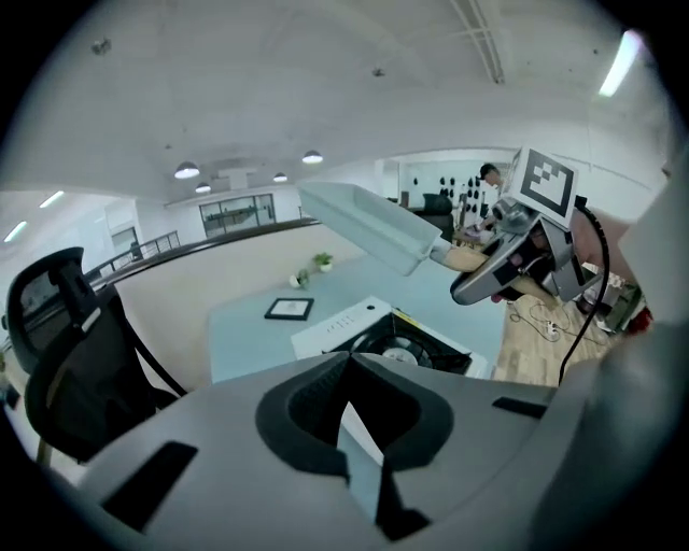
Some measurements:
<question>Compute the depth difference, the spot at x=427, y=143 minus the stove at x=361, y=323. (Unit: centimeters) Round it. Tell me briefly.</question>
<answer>Measured from the camera, the spot at x=427, y=143 sits behind the stove at x=361, y=323 by 233 cm.</answer>
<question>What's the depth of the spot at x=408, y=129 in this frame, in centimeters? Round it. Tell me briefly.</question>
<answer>In this image, the depth of the spot at x=408, y=129 is roughly 277 cm.</answer>
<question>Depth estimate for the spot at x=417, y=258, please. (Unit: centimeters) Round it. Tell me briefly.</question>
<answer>The distance from the camera to the spot at x=417, y=258 is 17 cm.</answer>
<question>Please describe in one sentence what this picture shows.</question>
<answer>A wide-angle view from a gripper shows a light blue table with a black and white stove on it, while another hand-held gripper with a square marker holds a pale rectangular container.</answer>
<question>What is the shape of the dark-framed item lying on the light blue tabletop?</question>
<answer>Rectangular</answer>
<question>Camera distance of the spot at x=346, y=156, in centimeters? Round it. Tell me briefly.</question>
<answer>Looking through the camera, the spot at x=346, y=156 is about 423 cm away.</answer>
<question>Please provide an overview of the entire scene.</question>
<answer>The photograph shows a bright indoor workspace with white walls, ceiling lamps and a black mesh office chair on the left. In the centre, a light blue tabletop holds a stove, a dark-framed item and small green plants. On the right, a second gripper bearing a black and white marker holds a pale container, and a person is visible in the background.</answer>
